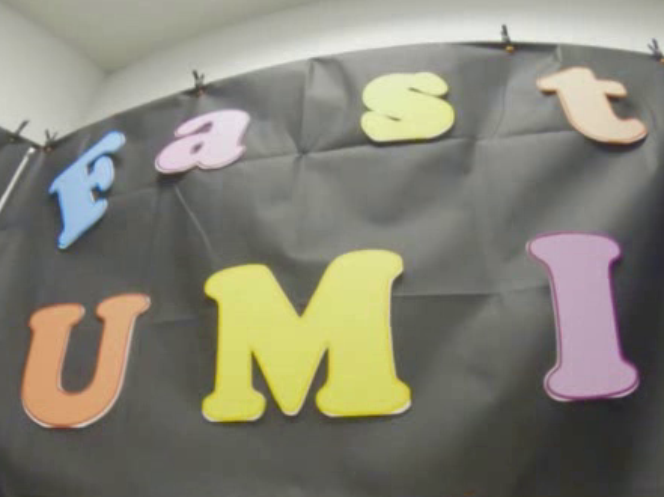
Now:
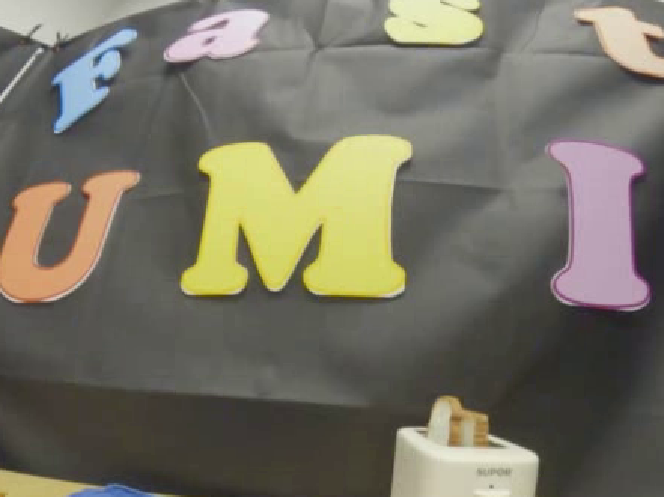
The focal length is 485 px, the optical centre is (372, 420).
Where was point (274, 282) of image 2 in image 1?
[290, 407]
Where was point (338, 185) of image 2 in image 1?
[338, 307]
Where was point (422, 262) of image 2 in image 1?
[424, 377]
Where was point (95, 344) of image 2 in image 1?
[129, 465]
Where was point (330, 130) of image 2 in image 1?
[324, 247]
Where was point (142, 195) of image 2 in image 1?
[154, 319]
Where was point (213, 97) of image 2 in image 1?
[209, 214]
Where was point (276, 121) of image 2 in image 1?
[272, 239]
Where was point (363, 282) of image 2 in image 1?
[372, 401]
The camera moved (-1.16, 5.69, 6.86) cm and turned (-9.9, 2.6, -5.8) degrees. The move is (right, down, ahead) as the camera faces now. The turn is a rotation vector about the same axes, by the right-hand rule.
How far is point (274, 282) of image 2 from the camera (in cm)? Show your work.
Same point in image 1: (290, 407)
Lens distortion: too large to triangulate
Depth by eye: about 70.7 cm
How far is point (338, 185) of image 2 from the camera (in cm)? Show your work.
Same point in image 1: (338, 307)
Lens distortion: too large to triangulate
Depth by eye: about 69.2 cm
